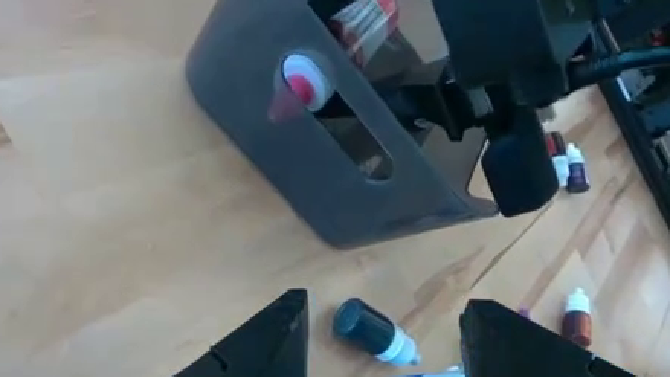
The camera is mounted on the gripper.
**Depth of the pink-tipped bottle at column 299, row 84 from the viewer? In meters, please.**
The pink-tipped bottle at column 299, row 84 sits about 0.182m away.

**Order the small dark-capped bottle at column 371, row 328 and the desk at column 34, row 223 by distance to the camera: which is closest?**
Looks like the desk.

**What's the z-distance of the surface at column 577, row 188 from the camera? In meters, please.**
0.482m.

